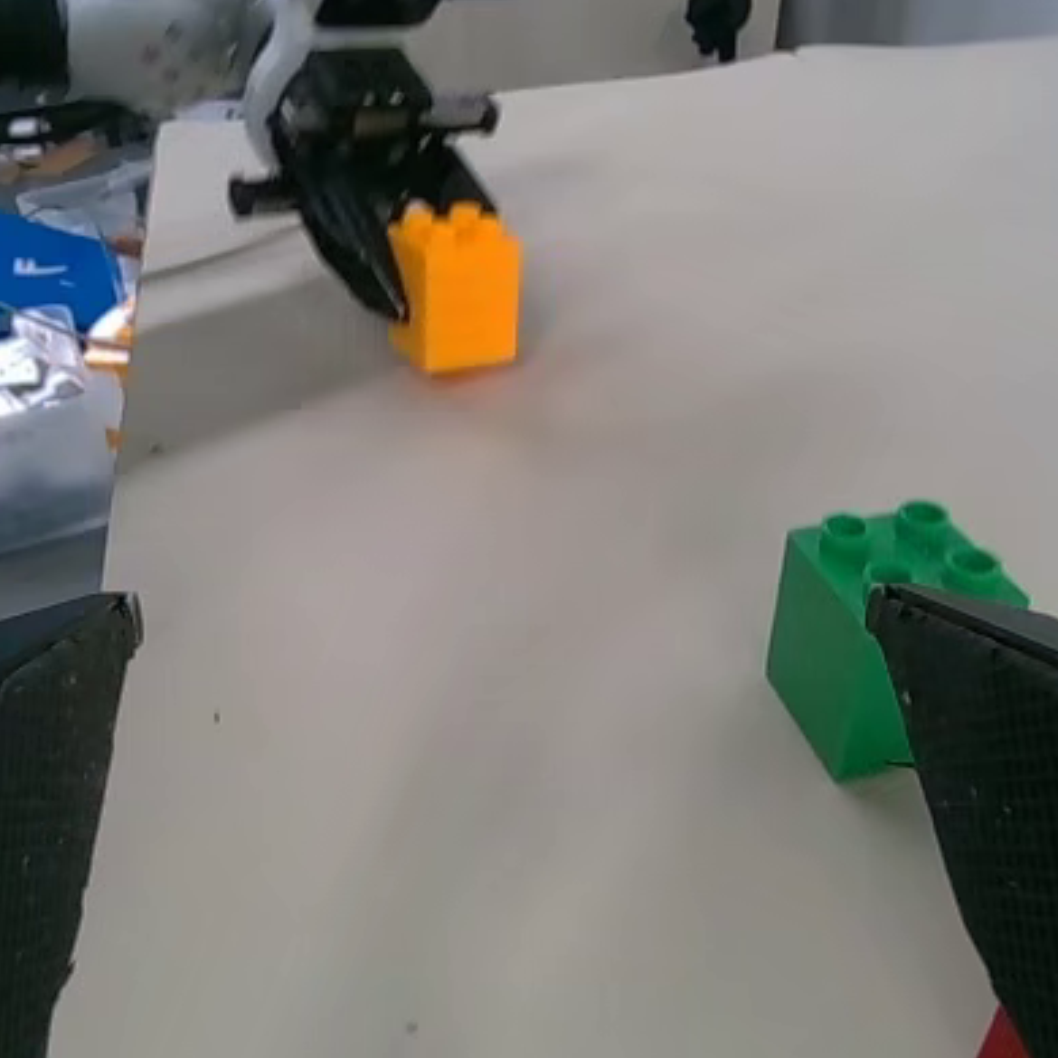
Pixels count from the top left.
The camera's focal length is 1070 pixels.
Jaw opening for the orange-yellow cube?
1.4in
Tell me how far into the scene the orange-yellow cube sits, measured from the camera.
12.6in
